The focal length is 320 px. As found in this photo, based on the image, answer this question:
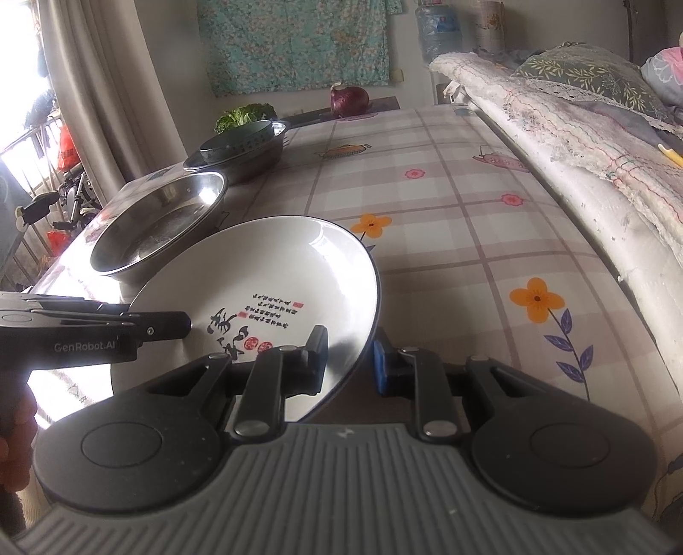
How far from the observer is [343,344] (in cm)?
14.7

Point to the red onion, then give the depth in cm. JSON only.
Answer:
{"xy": [349, 98], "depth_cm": 65.8}

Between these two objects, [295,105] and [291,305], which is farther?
[295,105]

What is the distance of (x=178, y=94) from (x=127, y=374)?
1.989 m

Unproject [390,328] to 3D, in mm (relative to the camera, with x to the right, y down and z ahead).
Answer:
(26, 40, 183)

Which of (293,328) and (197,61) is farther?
(197,61)

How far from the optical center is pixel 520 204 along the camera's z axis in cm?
24.8

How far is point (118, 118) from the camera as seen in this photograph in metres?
1.277

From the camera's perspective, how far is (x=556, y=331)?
15.0cm

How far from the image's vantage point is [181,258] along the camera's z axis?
0.694ft

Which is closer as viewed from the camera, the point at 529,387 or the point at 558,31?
the point at 529,387

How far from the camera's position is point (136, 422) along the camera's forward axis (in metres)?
0.049

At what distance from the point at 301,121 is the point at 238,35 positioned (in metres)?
1.517

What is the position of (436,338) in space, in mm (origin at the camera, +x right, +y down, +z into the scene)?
(51, 43, 170)

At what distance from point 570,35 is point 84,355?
2580 mm

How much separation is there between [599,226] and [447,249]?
132 mm

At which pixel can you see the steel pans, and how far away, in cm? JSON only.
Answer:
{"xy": [157, 222], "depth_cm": 37.0}

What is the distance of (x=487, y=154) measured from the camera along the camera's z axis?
1.095 ft

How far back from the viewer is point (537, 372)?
0.446 feet
